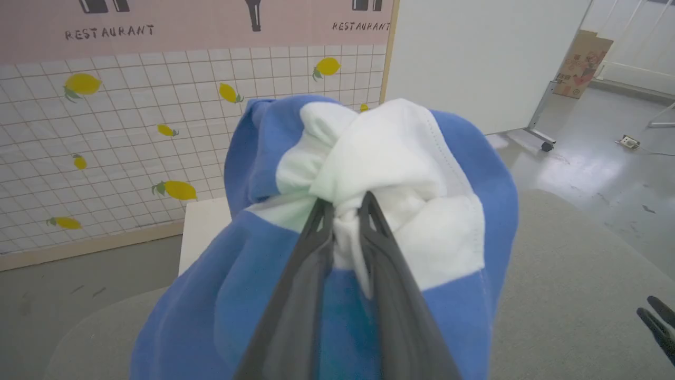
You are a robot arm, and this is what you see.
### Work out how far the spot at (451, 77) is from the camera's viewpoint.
About 113.3 cm

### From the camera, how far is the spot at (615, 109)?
About 213.3 cm

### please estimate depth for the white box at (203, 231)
About 78.0 cm

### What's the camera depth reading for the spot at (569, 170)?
About 143.6 cm

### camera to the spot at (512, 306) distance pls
About 40.6 cm

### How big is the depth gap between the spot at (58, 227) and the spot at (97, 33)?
About 23.5 cm

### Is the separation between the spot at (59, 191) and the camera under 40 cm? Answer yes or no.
No

